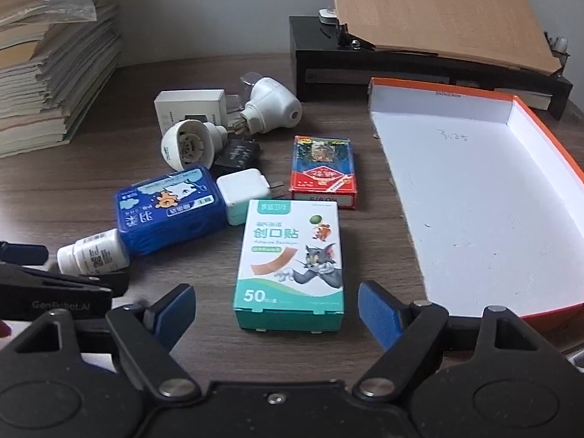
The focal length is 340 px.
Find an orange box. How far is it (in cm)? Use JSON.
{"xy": [505, 206], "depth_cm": 29.8}
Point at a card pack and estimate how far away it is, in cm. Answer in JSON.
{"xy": [323, 171], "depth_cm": 31.3}
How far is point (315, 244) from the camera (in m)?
0.238
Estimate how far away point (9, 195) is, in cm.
33.2
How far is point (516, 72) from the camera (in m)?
0.386
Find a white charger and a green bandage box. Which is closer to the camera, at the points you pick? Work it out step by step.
White charger: at (243, 190), depth ~ 28.5 cm
Green bandage box: at (291, 261), depth ~ 22.9 cm
Compare the depths: 22.9 < 28.5
Closer: green bandage box
